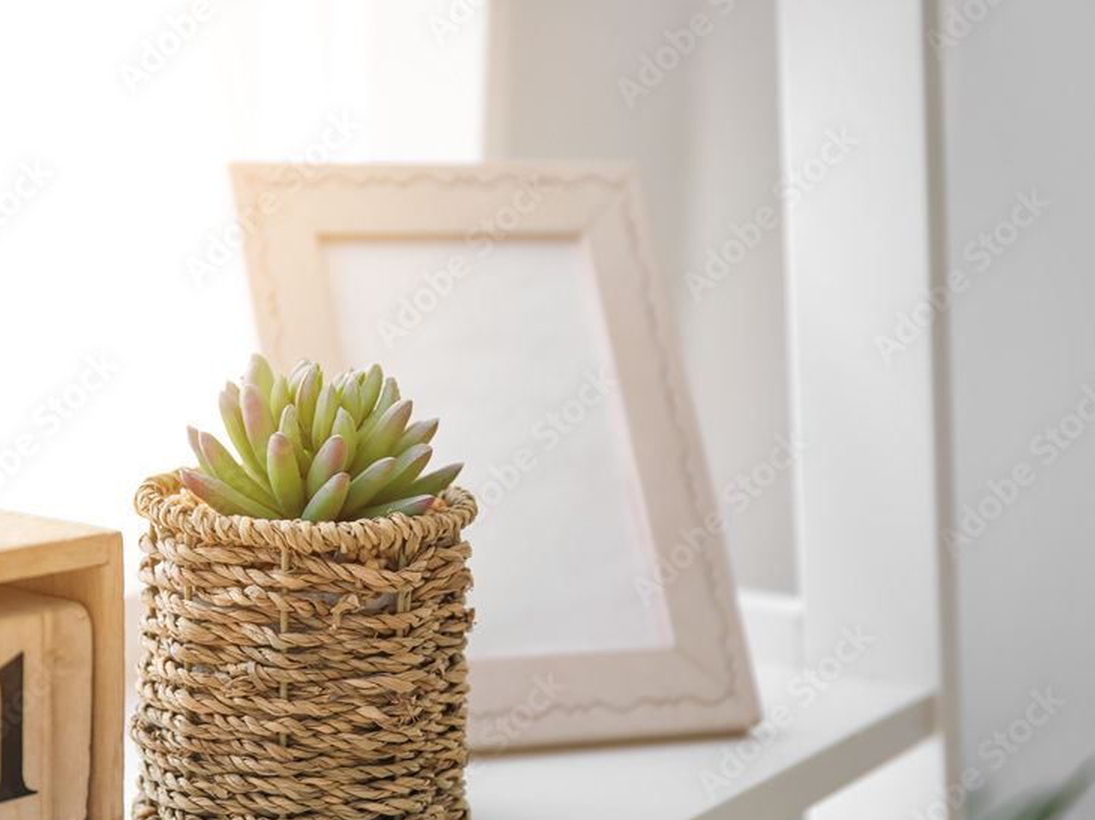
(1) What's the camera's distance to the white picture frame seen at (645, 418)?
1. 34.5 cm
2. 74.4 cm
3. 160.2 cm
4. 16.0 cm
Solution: 2
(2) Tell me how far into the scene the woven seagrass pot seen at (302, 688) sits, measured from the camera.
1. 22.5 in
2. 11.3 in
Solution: 1
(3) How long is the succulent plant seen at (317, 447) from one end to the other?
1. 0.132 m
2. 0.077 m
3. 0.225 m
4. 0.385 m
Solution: 2
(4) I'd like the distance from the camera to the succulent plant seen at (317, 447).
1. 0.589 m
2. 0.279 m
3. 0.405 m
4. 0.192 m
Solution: 1
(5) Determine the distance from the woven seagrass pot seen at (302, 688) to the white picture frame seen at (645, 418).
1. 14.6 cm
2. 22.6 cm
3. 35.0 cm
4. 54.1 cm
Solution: 2
